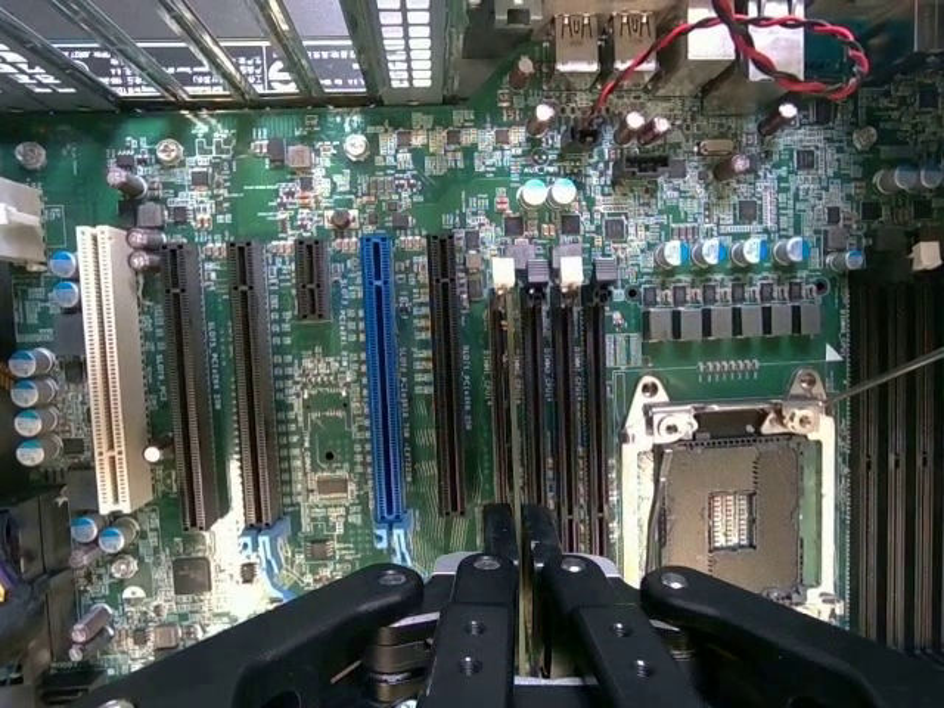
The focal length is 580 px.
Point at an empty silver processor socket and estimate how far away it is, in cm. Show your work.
Position in the image: (729, 494)
Edges: (633, 493), (837, 493)
Apparent size = 837 - 633 = 204 px
Actual size ≈ 7.4 cm
Distance = focal length · actual size / apparent size = 580 · 7.4 / 204 = 21.0 cm
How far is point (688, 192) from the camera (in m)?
0.194
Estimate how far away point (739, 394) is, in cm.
19.9
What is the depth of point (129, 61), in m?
0.153
